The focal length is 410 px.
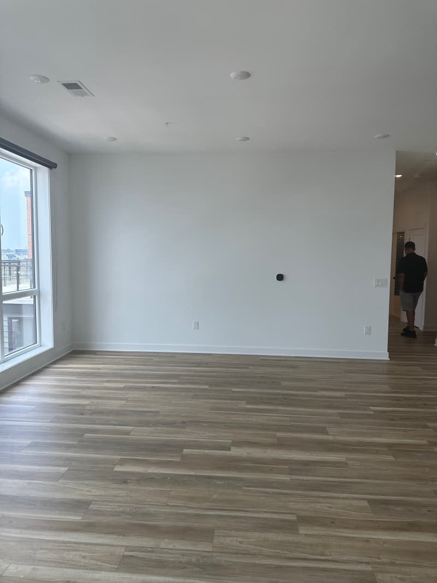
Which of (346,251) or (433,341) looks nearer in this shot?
(346,251)

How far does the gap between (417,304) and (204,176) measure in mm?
5049

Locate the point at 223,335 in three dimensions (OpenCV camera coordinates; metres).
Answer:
(0.07, 0.63, 5.82)

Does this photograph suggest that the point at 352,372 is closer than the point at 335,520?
No

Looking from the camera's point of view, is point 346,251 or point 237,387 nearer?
point 237,387

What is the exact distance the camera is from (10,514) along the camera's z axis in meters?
2.25

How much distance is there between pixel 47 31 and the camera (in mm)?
2566

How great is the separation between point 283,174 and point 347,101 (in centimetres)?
198

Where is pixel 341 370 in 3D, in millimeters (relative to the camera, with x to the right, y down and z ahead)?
(1536, 981, 5086)

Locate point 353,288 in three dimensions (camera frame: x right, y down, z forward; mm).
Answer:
(1856, -45, 5598)

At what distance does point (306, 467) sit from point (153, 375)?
2.48 m

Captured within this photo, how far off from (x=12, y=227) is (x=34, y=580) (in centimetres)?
381

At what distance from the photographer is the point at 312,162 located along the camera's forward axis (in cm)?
554

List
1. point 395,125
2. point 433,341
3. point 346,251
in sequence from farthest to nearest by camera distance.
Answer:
point 433,341 > point 346,251 > point 395,125

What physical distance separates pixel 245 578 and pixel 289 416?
75.0 inches

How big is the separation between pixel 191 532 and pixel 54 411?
2100mm

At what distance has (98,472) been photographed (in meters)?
2.67

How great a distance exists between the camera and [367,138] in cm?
481

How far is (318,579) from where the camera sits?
1.81 m

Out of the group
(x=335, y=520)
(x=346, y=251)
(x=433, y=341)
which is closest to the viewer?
(x=335, y=520)

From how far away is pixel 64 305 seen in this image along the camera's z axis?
5.70 meters

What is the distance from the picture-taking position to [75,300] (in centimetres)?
594

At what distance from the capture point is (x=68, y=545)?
6.61 ft
